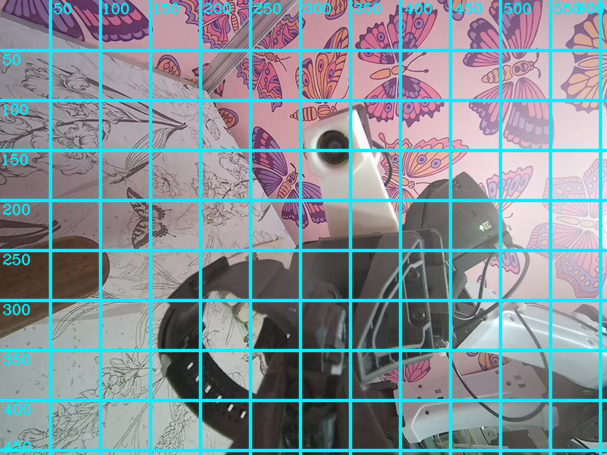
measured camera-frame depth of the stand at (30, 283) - 183 millimeters
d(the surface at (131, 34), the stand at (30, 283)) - 509 millimeters
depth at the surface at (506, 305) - 287 millimeters
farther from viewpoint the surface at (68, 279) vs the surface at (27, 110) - the surface at (27, 110)
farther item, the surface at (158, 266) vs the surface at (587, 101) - the surface at (587, 101)
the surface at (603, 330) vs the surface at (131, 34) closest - the surface at (603, 330)
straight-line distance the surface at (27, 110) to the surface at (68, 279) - 251 millimeters
